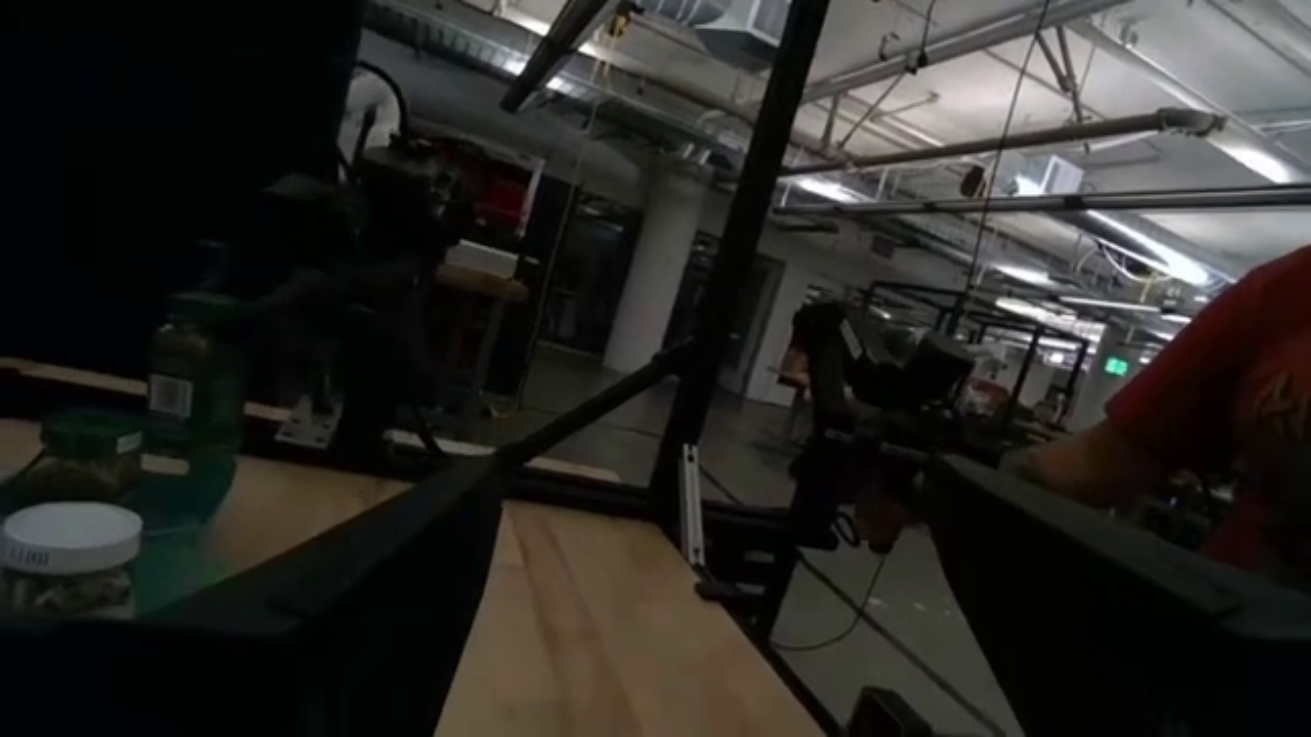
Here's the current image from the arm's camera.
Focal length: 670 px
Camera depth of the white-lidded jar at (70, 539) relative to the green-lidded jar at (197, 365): closer.
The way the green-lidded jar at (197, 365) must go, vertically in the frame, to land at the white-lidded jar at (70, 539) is down.
